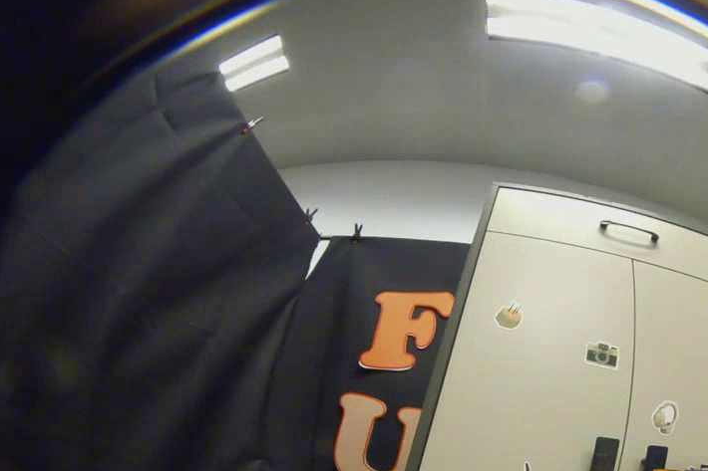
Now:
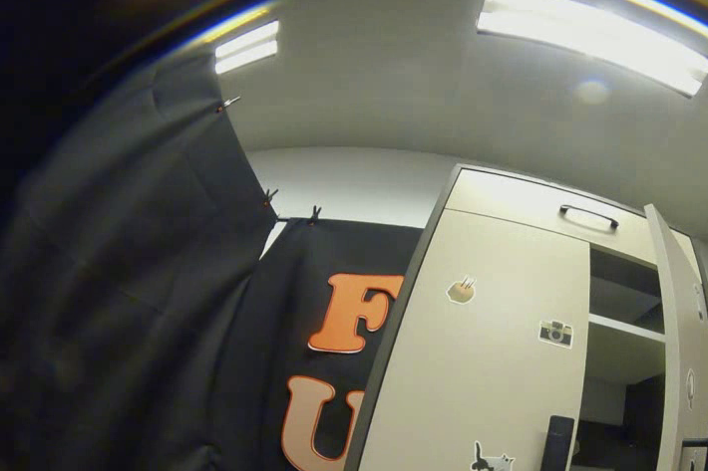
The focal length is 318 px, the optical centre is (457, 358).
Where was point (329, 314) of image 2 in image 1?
[378, 332]
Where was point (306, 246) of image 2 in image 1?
[351, 264]
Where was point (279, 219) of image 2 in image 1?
[322, 238]
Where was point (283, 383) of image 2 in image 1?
[335, 400]
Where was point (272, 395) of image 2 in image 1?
[324, 412]
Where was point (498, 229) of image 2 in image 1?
[541, 250]
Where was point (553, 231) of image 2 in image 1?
[596, 249]
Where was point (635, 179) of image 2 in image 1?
[667, 180]
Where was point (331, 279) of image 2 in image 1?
[378, 297]
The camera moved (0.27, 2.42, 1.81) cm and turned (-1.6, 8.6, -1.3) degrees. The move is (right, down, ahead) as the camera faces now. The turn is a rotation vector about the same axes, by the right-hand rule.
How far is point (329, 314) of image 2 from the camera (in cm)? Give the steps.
Same point in image 1: (378, 332)
Lens distortion: too large to triangulate
Estimated depth ≈ 87.4 cm
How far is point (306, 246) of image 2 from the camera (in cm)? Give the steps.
Same point in image 1: (351, 264)
Lens distortion: too large to triangulate
Estimated depth ≈ 97.4 cm
